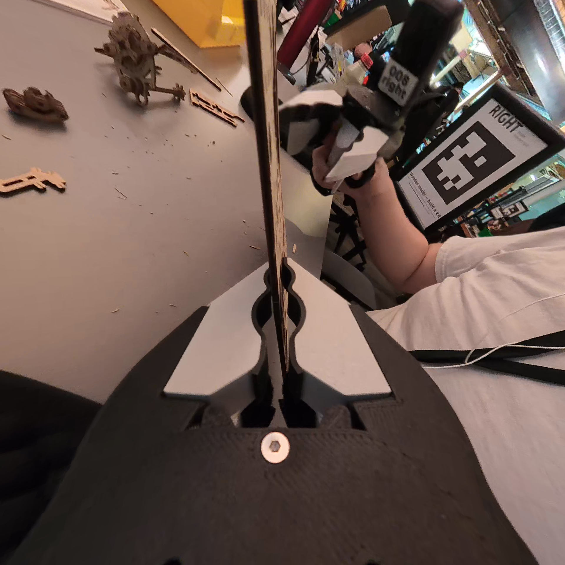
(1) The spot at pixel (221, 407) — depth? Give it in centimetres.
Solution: ~6.4 centimetres
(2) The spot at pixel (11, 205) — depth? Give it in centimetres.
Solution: ~14.1 centimetres
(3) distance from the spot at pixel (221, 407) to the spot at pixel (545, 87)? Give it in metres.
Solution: ~7.578 metres
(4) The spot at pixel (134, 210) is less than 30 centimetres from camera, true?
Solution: Yes
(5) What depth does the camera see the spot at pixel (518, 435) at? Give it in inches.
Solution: ~7.9 inches
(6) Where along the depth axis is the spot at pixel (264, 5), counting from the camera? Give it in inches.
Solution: ~2.2 inches
